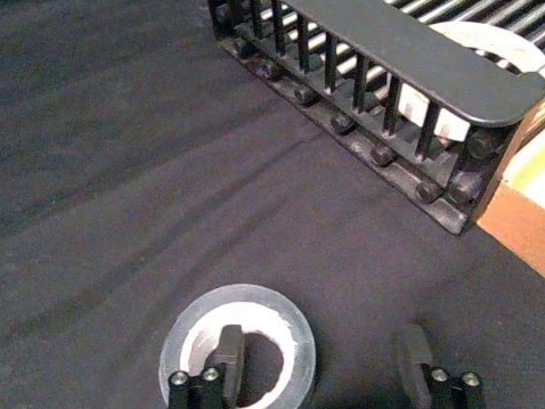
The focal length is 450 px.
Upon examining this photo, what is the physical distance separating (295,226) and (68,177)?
0.450ft

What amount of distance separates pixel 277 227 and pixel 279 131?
0.223 feet

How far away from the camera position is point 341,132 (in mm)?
253

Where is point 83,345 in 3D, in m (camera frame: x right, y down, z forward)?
(-0.084, 0.064, 0.207)

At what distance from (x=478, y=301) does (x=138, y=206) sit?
7.04 inches

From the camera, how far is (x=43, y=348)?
0.686 ft

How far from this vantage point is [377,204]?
23.2cm

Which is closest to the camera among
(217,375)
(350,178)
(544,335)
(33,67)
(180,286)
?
(217,375)

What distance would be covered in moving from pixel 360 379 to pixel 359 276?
0.048 meters

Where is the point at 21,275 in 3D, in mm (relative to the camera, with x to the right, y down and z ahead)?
(-125, 35, 233)

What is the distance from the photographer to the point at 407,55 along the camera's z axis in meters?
0.165

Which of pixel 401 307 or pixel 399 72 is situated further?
pixel 401 307

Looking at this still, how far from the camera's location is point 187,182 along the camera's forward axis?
255mm

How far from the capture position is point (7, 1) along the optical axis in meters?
0.390

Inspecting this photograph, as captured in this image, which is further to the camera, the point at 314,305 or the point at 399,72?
the point at 314,305

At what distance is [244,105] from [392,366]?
0.179 meters

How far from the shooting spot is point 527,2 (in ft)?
0.991

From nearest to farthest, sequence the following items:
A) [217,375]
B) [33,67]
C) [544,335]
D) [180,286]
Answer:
1. [217,375]
2. [544,335]
3. [180,286]
4. [33,67]

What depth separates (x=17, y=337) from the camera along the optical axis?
0.213 meters

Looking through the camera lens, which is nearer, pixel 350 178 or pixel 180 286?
pixel 180 286

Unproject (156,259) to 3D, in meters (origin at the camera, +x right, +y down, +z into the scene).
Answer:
(-0.057, 0.027, 0.229)

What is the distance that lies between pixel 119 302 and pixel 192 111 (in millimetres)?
129

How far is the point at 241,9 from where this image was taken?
0.300 m
